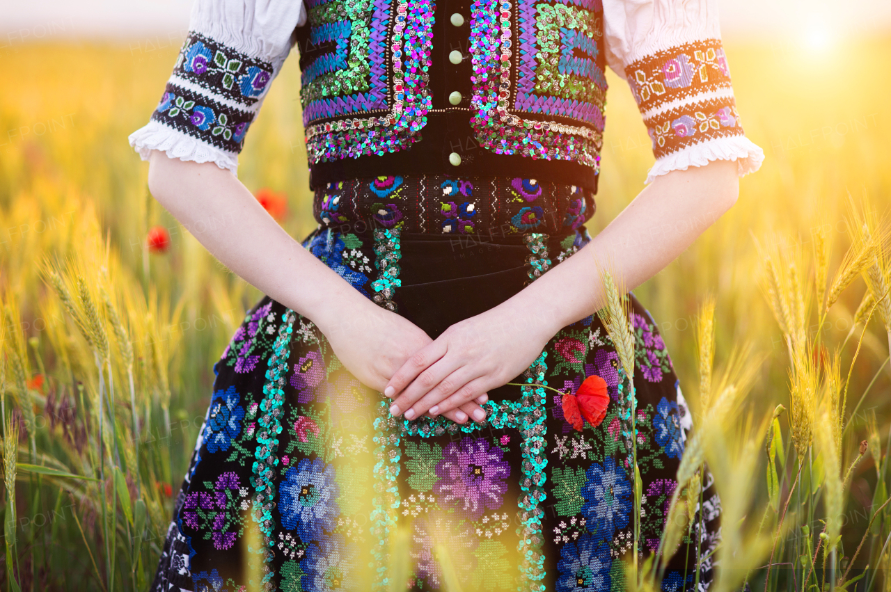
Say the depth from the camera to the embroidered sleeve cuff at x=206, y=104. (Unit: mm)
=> 591mm
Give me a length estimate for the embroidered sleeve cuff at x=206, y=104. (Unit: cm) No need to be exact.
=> 13cm
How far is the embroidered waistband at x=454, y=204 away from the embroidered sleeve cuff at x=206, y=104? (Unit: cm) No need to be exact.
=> 25cm
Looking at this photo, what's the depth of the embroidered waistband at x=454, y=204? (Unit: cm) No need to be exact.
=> 60cm
